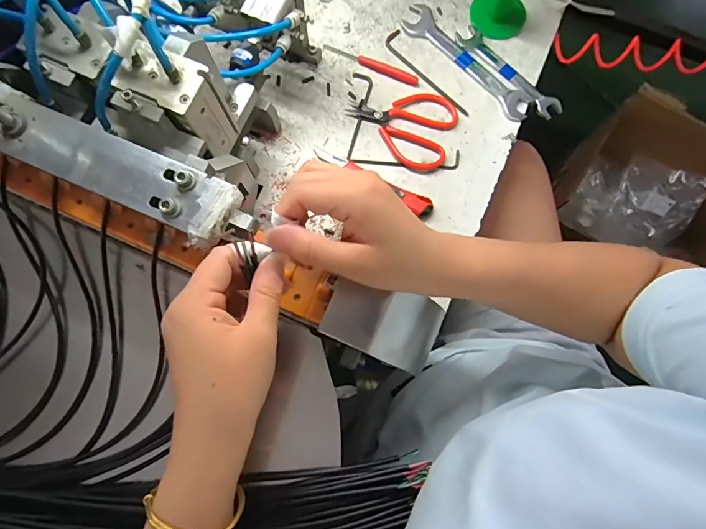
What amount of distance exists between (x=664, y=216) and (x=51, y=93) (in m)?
1.201

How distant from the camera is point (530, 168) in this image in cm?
61.7

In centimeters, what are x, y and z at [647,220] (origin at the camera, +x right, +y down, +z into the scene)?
(70.7, -10.8, 100.7)

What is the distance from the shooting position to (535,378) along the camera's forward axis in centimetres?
37.4

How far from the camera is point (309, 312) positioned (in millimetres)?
316

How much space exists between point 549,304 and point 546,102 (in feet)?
1.011

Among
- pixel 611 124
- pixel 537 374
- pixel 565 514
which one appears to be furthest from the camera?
pixel 611 124

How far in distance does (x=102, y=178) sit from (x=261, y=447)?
0.262 m

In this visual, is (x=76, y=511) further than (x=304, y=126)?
No

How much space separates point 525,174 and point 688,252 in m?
0.803

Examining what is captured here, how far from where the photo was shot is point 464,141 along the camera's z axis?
48.6 centimetres

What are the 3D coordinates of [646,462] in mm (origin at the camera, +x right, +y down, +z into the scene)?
(133, 90, 191)

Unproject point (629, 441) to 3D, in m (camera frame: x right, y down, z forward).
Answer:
(0.135, 0.087, 0.204)

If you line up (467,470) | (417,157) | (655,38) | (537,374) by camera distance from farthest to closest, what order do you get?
(655,38), (417,157), (537,374), (467,470)

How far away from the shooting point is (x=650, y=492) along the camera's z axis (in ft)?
0.590

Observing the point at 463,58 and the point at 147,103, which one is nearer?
the point at 147,103

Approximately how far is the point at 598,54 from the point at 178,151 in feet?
3.559

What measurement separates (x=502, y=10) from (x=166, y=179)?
1.570ft

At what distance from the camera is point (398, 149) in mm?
484

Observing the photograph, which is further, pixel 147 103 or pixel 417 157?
pixel 417 157

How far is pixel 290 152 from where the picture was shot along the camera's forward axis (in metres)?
0.480

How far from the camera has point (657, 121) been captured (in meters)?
0.926

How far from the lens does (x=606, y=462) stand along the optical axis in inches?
7.90
